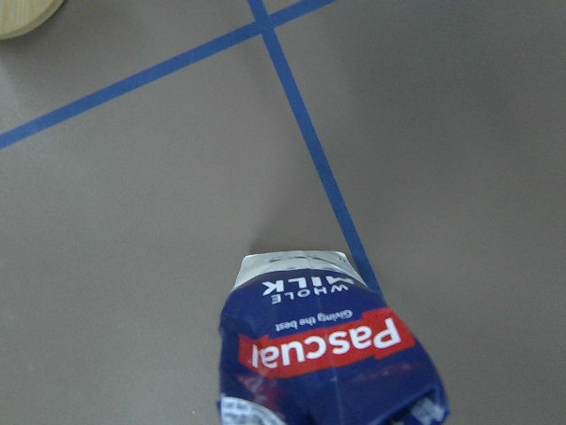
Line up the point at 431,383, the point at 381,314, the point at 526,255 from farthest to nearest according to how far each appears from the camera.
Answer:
the point at 526,255
the point at 381,314
the point at 431,383

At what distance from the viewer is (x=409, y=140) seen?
29.8 cm

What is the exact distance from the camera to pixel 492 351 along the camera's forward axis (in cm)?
30.0

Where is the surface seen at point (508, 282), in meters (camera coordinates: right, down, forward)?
(0.163, 0.049, 0.298)

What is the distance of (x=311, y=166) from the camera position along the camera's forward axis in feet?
0.986

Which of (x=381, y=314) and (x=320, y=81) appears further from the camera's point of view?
(x=320, y=81)

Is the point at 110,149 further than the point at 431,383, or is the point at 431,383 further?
the point at 110,149

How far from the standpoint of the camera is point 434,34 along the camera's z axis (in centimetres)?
29.6

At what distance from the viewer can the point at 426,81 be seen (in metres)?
0.297

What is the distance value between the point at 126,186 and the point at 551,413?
1.164ft

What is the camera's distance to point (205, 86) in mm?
301

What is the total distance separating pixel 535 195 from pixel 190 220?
0.251 m

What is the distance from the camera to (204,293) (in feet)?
1.000

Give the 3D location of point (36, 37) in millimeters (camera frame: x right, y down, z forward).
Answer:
(-183, -132, 304)

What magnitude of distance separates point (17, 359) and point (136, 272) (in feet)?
0.375

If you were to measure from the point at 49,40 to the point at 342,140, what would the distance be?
0.752 ft

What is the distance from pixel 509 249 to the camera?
298mm

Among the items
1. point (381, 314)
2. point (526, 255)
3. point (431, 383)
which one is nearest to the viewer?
point (431, 383)

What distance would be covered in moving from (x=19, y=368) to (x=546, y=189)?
41.3 cm

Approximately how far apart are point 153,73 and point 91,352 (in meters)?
0.213

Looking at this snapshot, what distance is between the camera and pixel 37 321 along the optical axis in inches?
12.16

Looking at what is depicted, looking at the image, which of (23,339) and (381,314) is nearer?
(381,314)

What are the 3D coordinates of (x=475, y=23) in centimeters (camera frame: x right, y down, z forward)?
(13.8, -13.8, 29.5)
